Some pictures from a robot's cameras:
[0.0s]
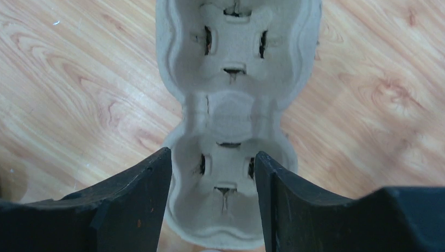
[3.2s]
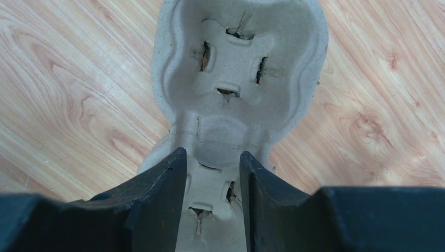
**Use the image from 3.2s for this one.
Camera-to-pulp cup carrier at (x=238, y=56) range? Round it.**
roughly 7 inches

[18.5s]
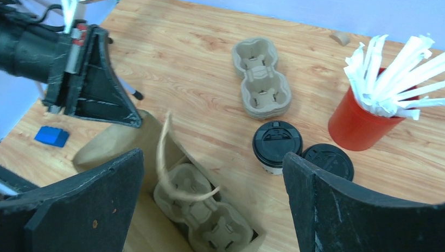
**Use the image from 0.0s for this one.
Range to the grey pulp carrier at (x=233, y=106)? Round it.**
roughly 6 inches

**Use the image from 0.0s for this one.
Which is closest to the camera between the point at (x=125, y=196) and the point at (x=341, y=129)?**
the point at (x=125, y=196)

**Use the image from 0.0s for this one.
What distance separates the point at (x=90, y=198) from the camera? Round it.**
roughly 3 inches

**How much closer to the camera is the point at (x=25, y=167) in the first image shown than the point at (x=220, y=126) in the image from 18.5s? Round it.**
12 inches

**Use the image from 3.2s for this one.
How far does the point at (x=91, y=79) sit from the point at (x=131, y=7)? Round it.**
roughly 3 inches

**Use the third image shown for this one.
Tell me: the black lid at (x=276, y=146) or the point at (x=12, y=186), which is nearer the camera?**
the black lid at (x=276, y=146)

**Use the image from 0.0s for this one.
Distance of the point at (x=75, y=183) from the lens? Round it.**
roughly 10 inches

